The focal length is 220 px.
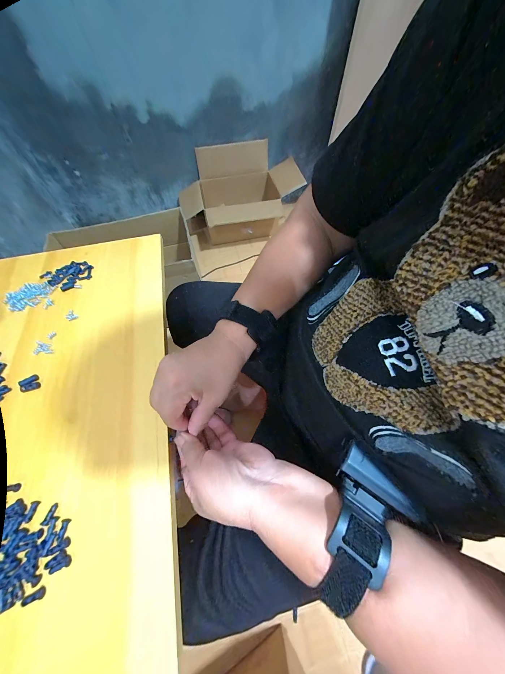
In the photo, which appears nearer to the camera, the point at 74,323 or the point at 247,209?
the point at 74,323

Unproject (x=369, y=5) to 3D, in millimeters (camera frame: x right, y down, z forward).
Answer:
(361, -1024, 682)

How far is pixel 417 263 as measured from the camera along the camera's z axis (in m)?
0.14

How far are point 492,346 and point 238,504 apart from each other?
194mm

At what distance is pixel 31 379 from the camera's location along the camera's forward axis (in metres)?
0.27

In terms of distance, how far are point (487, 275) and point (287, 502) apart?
0.19 metres

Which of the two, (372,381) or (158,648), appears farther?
(158,648)

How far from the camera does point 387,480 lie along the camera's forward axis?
17.6 cm

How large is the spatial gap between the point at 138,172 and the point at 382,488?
1.35 m

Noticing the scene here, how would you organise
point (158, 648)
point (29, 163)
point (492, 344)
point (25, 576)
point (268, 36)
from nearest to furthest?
point (492, 344) → point (25, 576) → point (158, 648) → point (268, 36) → point (29, 163)

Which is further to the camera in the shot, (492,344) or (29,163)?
(29,163)

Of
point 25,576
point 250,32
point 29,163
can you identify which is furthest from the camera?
point 29,163

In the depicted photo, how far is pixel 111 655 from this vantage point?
24.7 centimetres

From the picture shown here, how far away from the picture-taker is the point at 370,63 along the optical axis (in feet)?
2.74

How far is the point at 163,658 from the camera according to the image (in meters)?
0.23

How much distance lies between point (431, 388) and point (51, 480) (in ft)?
1.18

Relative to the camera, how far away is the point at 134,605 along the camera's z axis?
283 mm

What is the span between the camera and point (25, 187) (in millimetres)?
882

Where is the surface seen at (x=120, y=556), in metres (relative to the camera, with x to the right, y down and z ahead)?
(-0.194, 0.322, 0.324)

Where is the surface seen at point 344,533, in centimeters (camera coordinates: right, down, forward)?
(6.3, 13.4, 15.1)

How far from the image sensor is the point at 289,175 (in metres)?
1.21

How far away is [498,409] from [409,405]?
0.156 ft

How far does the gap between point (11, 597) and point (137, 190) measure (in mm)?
1321
